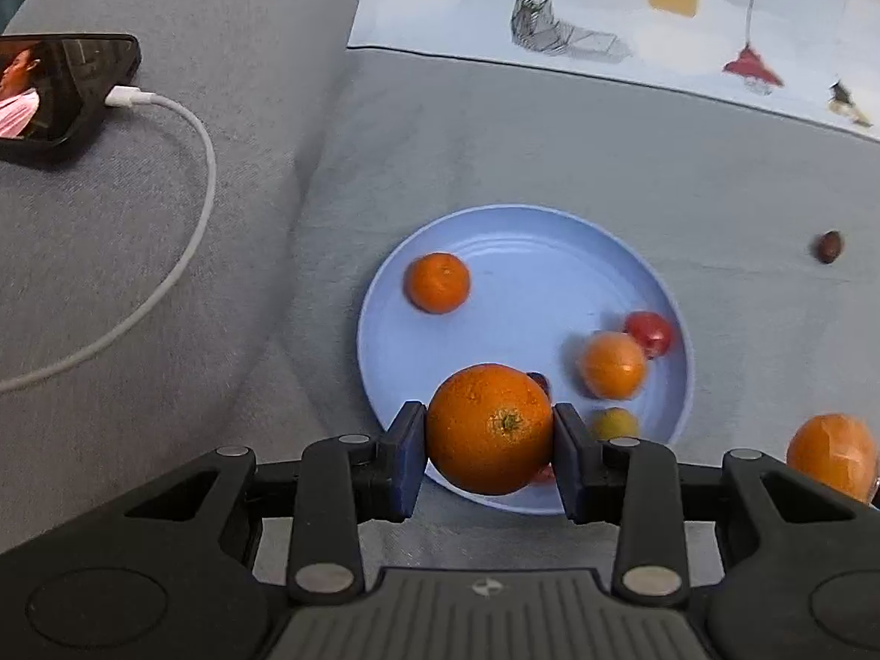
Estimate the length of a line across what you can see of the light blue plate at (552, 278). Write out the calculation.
Actual span ≈ 19.6 cm
Opposite edges: (361, 312), (685, 328)
Span in pixels = sqrt((685 - 361)^2 + (328 - 312)^2) = 324 px
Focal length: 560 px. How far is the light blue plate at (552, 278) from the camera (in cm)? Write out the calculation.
Distance from the camera = focal length * actual span / span in pixels = 560 * 19.6 / 324 = 33.9 cm
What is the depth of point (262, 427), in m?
0.253
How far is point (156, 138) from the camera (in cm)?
20.8
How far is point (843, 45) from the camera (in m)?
0.550
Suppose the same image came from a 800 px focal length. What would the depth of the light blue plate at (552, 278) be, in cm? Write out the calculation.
Distance from the camera = focal length * actual span / span in pixels = 800 * 19.6 / 324 = 48.4 cm
